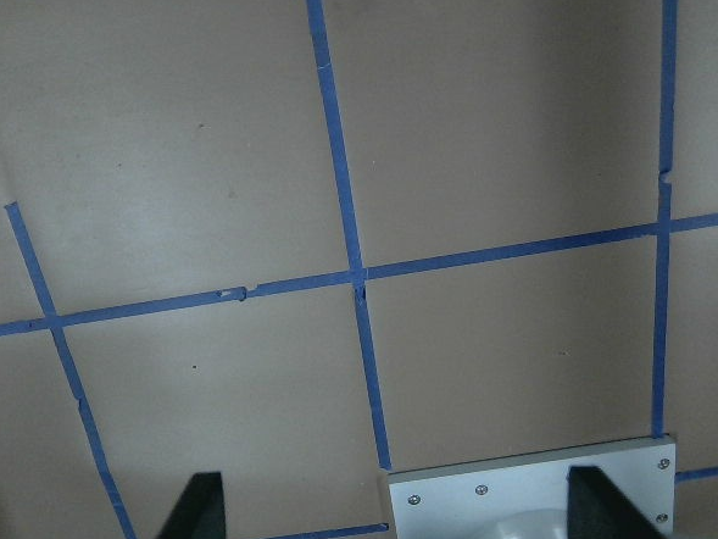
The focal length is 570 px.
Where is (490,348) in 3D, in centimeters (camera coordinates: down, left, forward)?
(6.5, -10.8, 46.7)

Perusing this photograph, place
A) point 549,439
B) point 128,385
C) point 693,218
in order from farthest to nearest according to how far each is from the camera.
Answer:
point 549,439
point 128,385
point 693,218

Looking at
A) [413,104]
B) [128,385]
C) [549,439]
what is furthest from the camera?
[549,439]

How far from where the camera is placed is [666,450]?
495mm

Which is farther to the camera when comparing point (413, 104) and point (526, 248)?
point (526, 248)

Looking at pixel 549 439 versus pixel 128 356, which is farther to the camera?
pixel 549 439

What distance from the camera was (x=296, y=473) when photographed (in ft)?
1.647

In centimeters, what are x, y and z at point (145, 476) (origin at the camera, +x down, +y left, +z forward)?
(18.4, 19.0, 49.7)

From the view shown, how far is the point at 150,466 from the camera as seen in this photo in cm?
49.4

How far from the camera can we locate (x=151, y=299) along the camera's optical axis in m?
0.444

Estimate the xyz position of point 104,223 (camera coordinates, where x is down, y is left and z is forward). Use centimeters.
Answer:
(-3.4, 19.2, 42.3)

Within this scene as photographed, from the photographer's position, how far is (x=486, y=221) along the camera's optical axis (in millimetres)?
433

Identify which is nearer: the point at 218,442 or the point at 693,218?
the point at 693,218

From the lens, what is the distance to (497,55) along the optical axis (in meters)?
0.394

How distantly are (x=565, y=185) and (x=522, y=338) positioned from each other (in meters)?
0.127

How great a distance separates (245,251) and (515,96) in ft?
0.745

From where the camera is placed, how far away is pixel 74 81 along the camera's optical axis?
390 millimetres

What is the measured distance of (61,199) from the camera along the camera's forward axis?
41.6 cm

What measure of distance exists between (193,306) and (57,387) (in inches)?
5.50

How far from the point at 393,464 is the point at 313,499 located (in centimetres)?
8.1

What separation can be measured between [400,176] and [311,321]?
13.5cm

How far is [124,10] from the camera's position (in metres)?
0.376

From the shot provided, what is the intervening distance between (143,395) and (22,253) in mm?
147
